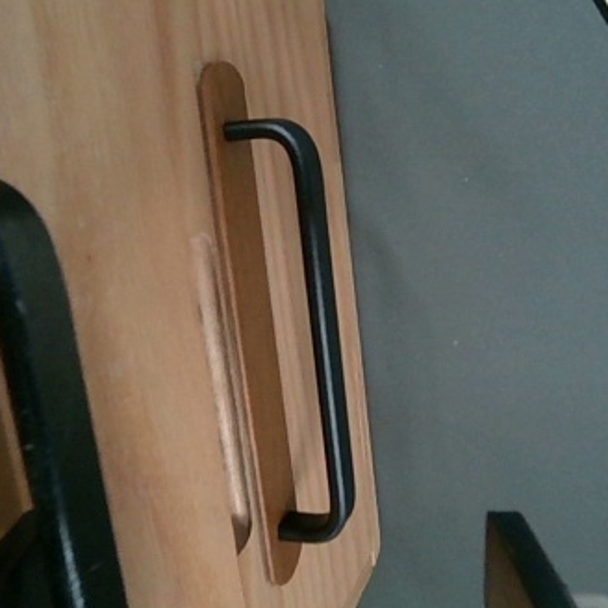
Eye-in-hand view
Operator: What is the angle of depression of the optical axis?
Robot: 62°
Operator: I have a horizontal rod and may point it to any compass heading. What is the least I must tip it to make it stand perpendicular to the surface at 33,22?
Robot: 3°
